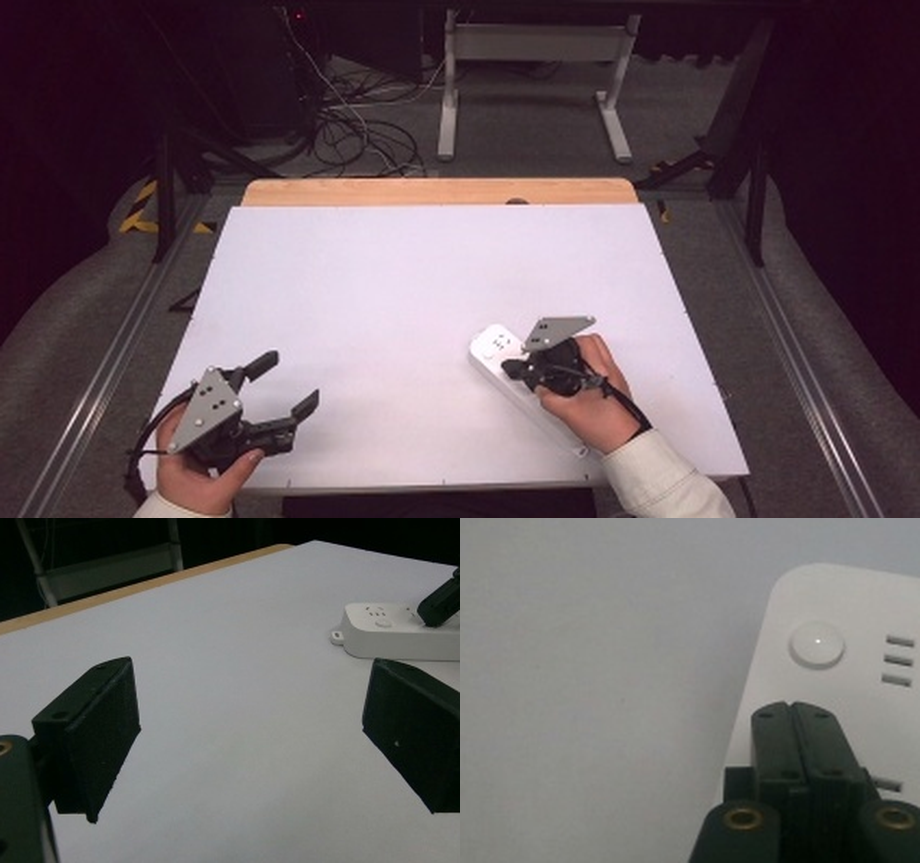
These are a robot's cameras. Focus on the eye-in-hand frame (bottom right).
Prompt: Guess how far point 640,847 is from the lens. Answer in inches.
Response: 5.3 inches

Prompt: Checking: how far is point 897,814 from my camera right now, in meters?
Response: 0.066 meters

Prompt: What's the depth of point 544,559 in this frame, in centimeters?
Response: 19.6 centimeters

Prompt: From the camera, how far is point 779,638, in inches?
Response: 5.0 inches

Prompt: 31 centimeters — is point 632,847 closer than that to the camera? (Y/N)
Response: Y

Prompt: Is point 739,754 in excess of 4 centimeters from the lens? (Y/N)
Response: Y

